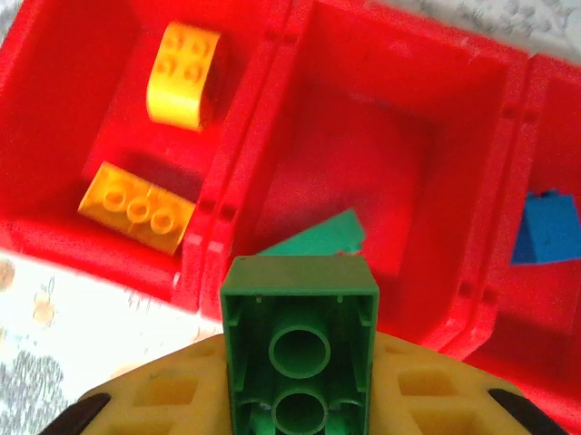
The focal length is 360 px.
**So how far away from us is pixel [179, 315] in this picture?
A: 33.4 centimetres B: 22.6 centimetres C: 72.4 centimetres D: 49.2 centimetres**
B: 22.6 centimetres

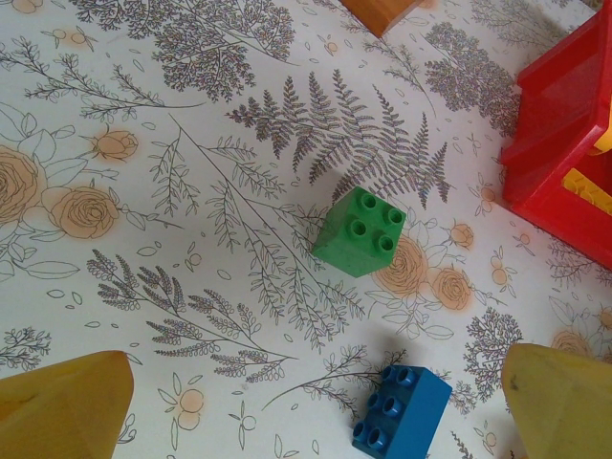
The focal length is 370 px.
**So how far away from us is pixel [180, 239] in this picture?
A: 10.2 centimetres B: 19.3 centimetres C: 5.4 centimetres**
B: 19.3 centimetres

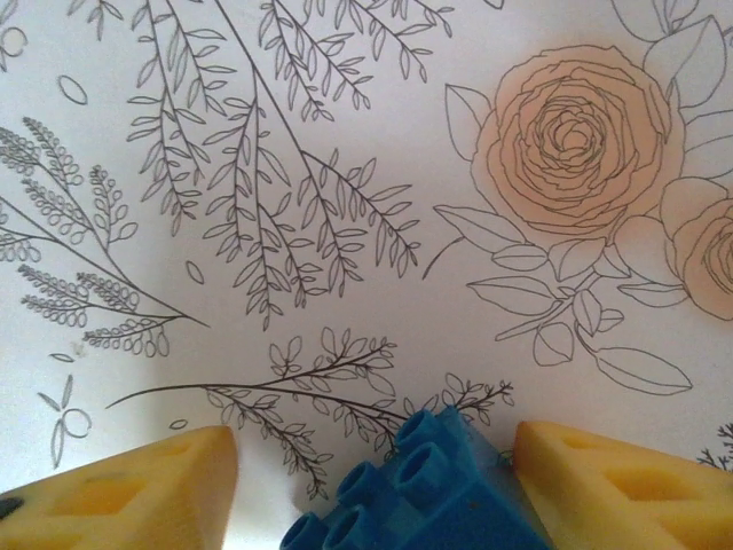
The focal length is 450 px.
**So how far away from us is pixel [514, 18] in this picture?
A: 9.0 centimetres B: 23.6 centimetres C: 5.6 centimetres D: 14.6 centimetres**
A: 9.0 centimetres

